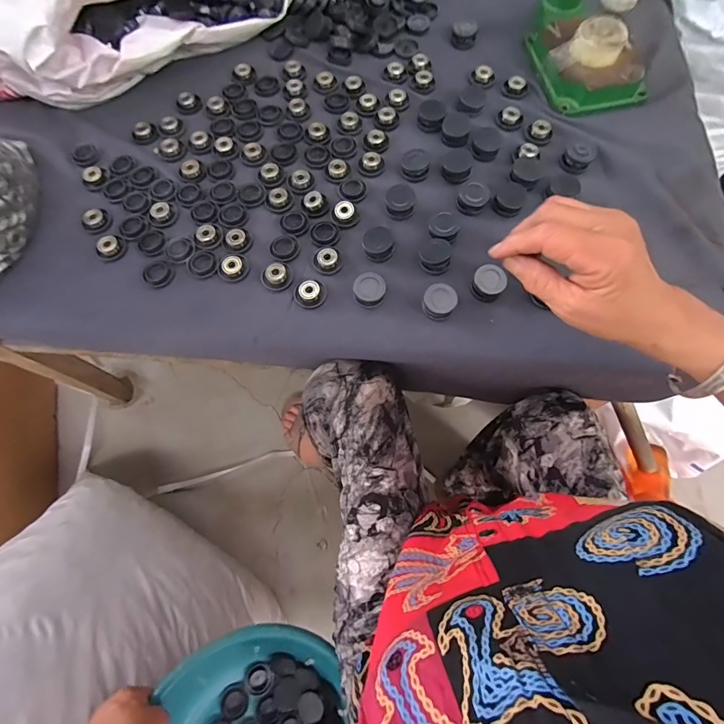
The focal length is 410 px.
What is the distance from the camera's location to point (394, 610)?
1.040ft

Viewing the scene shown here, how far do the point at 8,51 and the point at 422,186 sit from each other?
0.452 metres

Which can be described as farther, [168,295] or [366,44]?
[366,44]

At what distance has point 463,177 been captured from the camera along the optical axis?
48.2cm

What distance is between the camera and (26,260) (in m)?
0.466

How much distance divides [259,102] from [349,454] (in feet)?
1.533

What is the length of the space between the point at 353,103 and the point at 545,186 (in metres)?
0.264

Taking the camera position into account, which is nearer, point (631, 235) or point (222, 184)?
point (631, 235)

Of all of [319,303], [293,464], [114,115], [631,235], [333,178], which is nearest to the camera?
[631,235]

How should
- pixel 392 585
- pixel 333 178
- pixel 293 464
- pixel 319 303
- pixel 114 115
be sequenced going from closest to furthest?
pixel 392 585
pixel 319 303
pixel 333 178
pixel 114 115
pixel 293 464

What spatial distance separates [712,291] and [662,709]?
40.7 cm

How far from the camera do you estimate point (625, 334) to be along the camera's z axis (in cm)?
27.7

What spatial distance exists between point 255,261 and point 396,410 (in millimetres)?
226

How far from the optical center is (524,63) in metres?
0.540

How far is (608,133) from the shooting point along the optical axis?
48.9 cm

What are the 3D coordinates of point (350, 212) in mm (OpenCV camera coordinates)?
(-13, -167, 460)

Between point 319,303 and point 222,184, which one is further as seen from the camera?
point 222,184

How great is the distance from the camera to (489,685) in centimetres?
20.8

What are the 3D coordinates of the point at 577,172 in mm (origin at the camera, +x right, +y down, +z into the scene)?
(251, -221, 477)

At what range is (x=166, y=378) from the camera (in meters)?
0.926

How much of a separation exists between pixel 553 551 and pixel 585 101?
51.8 cm

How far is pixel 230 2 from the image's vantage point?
551 millimetres

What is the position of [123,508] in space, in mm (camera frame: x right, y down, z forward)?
(-382, 234, 658)
